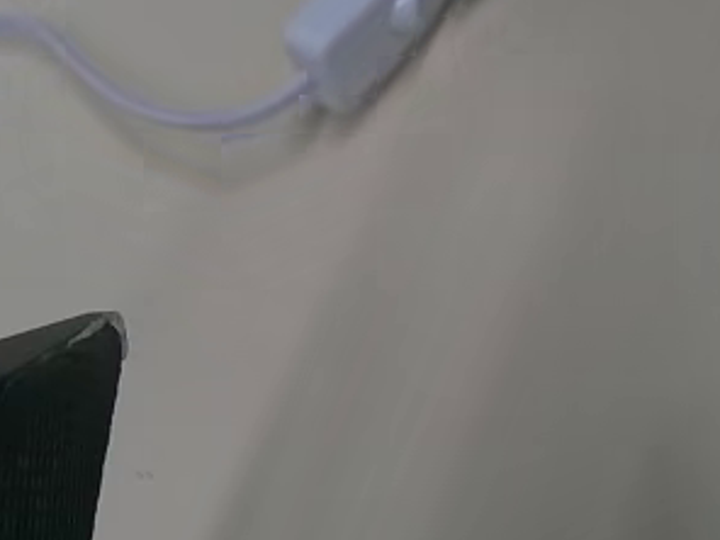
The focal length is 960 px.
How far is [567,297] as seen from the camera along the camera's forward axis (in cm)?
19.7

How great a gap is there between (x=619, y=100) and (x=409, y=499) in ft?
0.326

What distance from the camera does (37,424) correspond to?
0.266 ft

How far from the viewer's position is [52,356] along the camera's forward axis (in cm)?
8.6

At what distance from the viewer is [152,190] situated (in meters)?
0.237

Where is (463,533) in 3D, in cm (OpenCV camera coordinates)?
(2.0, 5.0, 18.1)

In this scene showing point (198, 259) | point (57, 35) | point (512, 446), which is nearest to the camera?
point (512, 446)

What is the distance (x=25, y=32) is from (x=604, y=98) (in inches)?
6.56

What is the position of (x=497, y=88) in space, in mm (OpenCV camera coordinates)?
(32, -42, 224)

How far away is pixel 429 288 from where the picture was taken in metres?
0.207

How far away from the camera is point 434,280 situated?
0.680 ft

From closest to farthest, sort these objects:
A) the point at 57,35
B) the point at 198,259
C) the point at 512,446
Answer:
1. the point at 512,446
2. the point at 198,259
3. the point at 57,35

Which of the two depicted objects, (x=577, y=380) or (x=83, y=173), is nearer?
(x=577, y=380)

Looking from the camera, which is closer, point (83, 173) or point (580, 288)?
point (580, 288)

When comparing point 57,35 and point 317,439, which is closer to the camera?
point 317,439

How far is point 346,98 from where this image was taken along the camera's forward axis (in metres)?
0.219

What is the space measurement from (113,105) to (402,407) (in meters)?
0.117

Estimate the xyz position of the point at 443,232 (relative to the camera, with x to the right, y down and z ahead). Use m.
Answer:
(0.019, -0.008, 0.212)

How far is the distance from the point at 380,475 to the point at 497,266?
1.98 inches

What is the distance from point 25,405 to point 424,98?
164 mm

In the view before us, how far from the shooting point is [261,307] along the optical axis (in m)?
0.216

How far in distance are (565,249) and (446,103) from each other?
4.8cm

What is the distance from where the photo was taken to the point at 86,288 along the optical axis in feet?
0.755
